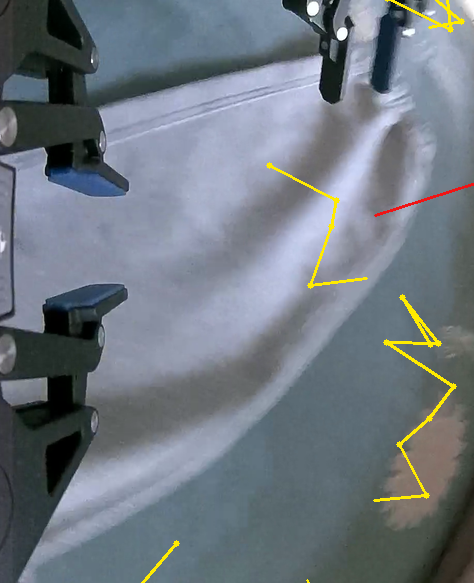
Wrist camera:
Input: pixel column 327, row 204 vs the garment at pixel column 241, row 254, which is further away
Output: Pixel column 327, row 204.
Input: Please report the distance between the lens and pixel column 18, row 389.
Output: 151 mm.
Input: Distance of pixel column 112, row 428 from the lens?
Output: 182 mm.
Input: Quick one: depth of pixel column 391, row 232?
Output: 311 mm.
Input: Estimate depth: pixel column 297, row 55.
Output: 273 mm.
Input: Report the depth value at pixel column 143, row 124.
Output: 202 mm.
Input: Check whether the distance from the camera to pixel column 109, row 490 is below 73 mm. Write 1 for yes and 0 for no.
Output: 0
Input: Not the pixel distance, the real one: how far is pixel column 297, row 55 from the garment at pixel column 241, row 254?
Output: 182 mm.
